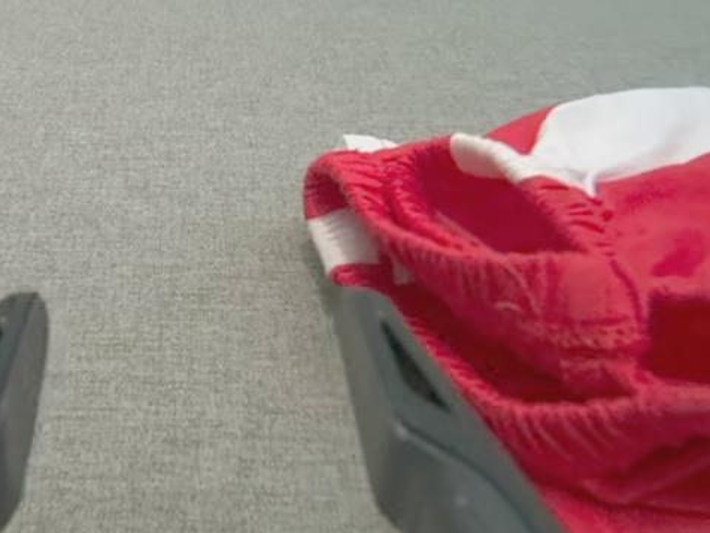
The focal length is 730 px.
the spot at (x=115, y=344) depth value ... 179 mm.
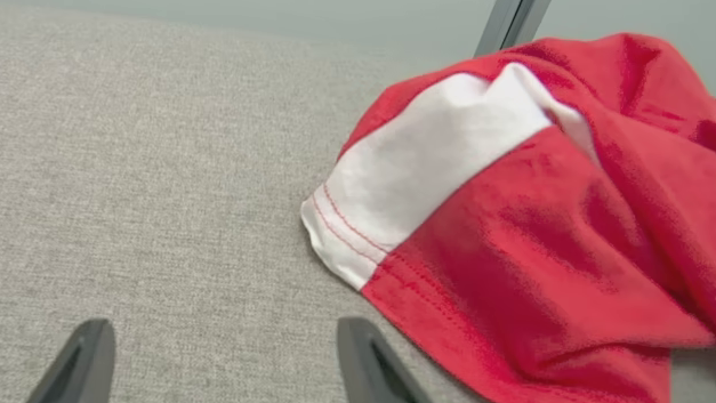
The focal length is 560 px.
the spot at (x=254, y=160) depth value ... 246 mm.
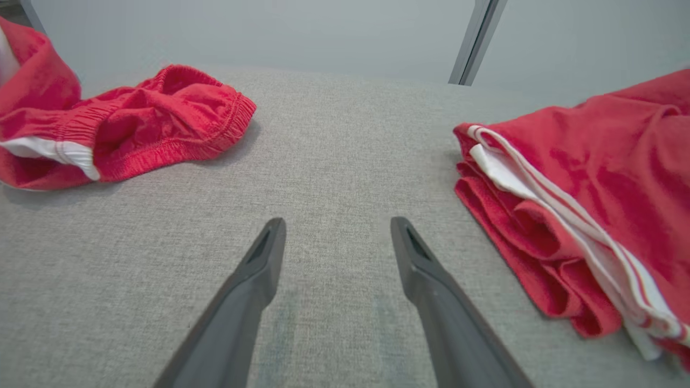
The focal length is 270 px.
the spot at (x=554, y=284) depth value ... 142 mm.
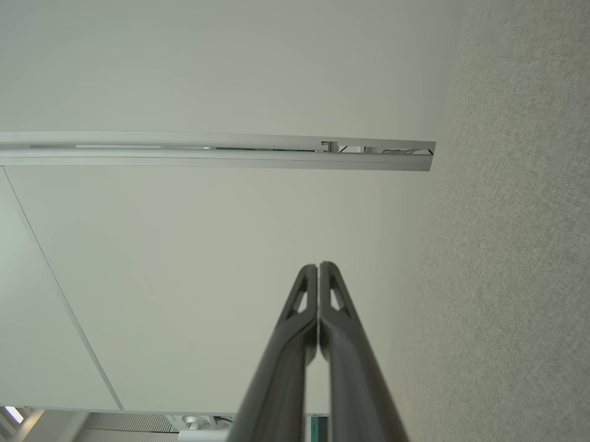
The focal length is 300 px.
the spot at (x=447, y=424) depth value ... 287 mm.
